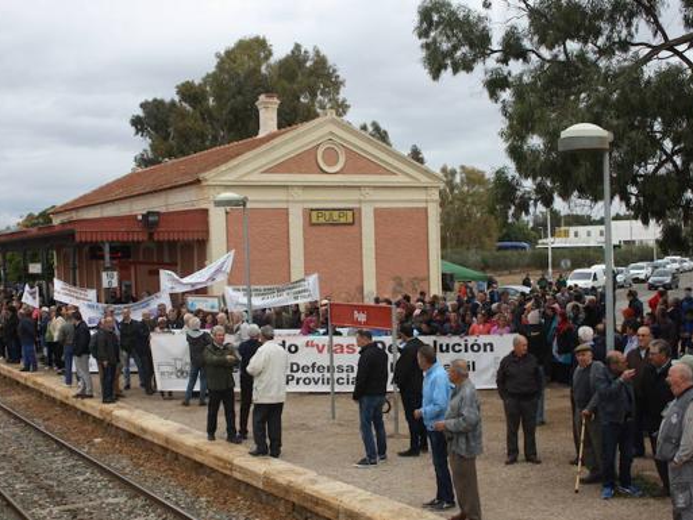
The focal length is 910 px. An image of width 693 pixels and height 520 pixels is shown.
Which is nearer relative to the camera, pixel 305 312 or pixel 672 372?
pixel 672 372

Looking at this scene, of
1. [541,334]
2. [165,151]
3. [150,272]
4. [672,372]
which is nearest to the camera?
[672,372]

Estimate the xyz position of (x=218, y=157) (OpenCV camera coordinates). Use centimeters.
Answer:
(-506, -405, 3564)

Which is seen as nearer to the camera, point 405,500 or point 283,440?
point 405,500

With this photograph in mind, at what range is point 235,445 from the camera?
40.6ft

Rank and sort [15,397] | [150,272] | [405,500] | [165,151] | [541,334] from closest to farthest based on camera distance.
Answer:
[405,500], [541,334], [15,397], [150,272], [165,151]

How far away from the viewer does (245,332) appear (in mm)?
13687

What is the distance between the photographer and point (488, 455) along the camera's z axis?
1140cm

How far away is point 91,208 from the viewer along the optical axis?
43.3 m

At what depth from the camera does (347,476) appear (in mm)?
10628

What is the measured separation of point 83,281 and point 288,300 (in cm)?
2564

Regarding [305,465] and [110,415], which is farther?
[110,415]

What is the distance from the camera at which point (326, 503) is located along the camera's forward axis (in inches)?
370

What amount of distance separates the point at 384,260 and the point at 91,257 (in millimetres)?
10805

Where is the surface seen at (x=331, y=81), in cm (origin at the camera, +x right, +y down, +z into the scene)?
(-104, -1249, 6346)

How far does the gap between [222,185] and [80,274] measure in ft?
45.4

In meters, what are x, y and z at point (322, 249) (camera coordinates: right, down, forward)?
(-0.90, -0.40, 33.33)

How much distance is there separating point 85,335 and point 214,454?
246 inches

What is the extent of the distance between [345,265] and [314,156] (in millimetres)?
4212

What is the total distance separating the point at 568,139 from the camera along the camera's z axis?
10539 millimetres

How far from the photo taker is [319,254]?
33.3m

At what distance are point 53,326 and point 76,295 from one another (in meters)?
1.67

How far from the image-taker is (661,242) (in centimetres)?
1720
